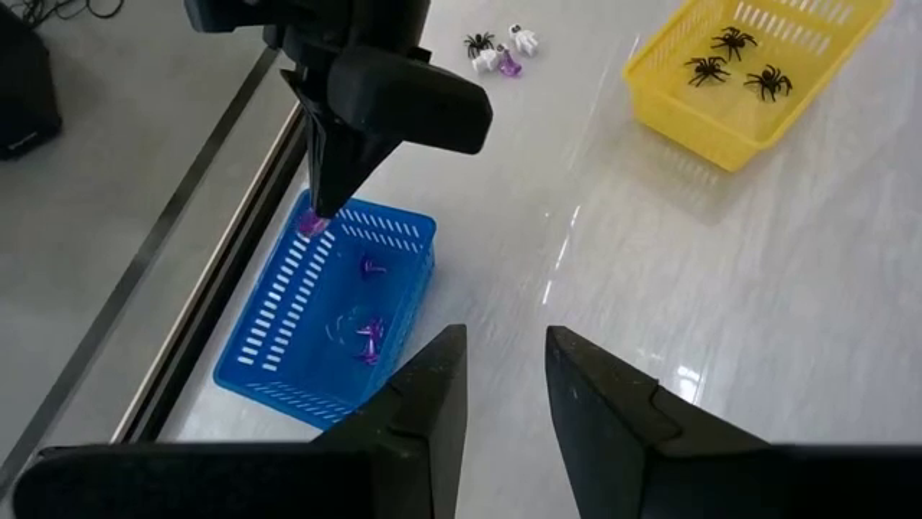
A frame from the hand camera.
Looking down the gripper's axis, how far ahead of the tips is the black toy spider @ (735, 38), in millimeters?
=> Looks like 328 mm.
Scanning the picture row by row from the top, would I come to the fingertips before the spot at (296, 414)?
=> Yes.
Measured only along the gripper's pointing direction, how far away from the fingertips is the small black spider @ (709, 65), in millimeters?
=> Something like 317 mm.
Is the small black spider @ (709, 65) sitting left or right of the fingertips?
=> Right, that's it.
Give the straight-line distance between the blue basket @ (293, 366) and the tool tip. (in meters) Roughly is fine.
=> The blue basket @ (293, 366) is 0.29 m away.
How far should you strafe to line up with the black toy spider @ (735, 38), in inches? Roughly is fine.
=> About 8 in to the right.
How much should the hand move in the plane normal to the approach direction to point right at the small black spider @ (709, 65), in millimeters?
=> Move 189 mm to the right and 79 mm up.
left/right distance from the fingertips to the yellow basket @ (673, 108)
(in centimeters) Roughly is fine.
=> Roughly 13 cm to the right.
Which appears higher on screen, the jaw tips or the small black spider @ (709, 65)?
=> In the photo, the small black spider @ (709, 65) appears higher than the jaw tips.
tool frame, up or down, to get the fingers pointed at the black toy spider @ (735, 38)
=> In gripper coordinates, pointing straight at the black toy spider @ (735, 38) requires the gripper to move up.
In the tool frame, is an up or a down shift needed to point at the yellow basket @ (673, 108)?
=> For pointing at the yellow basket @ (673, 108), the required vertical shift in the end effector's frame is up.
